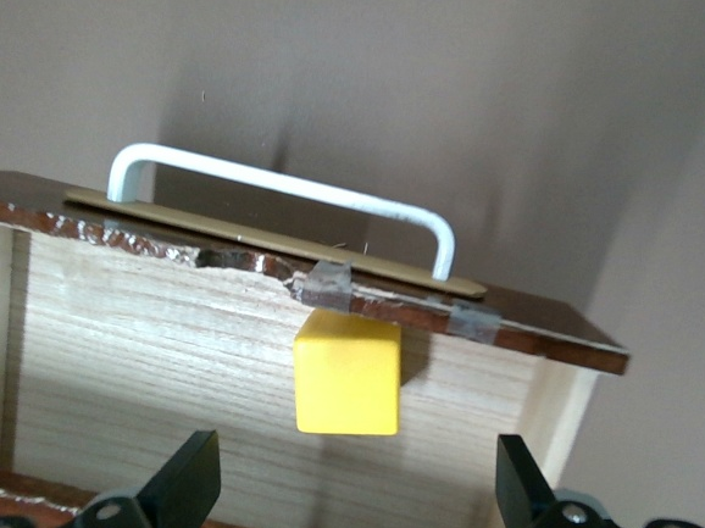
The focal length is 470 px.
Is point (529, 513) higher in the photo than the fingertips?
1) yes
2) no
2
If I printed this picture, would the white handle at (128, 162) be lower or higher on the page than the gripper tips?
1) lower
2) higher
2
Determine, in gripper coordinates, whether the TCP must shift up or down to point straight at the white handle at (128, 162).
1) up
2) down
1
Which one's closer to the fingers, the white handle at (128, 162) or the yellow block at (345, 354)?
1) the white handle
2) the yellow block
2
